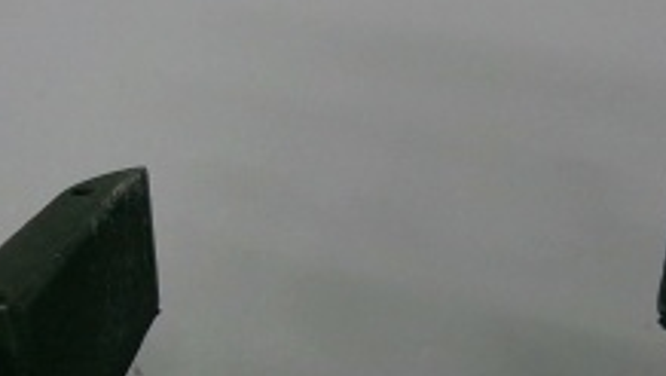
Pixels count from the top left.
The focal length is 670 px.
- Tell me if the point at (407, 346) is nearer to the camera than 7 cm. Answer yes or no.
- no
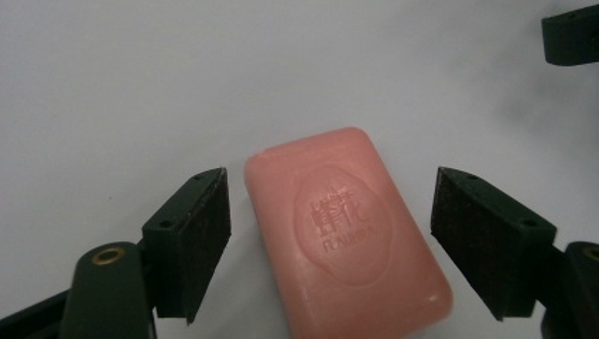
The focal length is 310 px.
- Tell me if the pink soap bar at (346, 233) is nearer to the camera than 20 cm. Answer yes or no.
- yes
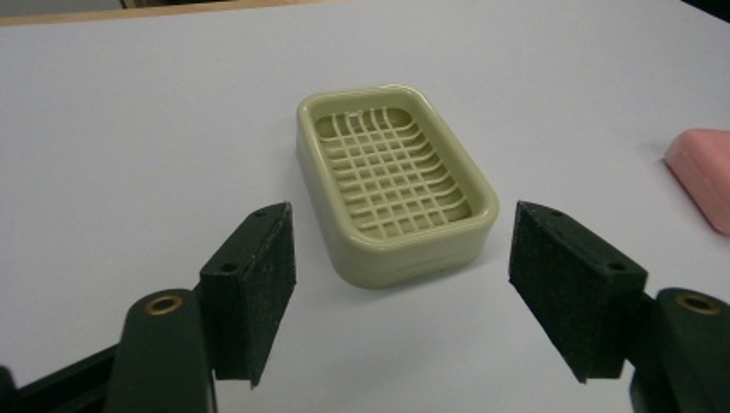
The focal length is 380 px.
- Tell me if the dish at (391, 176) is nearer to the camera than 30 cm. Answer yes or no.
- yes
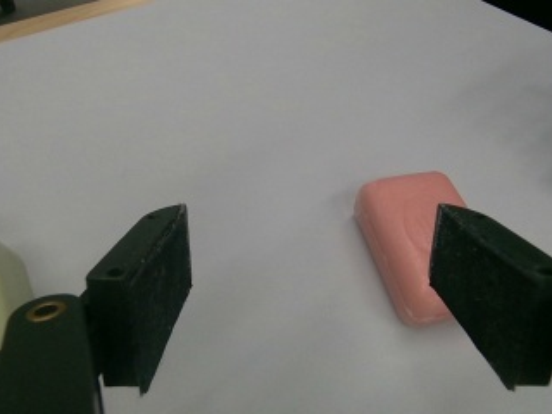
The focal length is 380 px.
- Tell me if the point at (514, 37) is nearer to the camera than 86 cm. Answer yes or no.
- yes
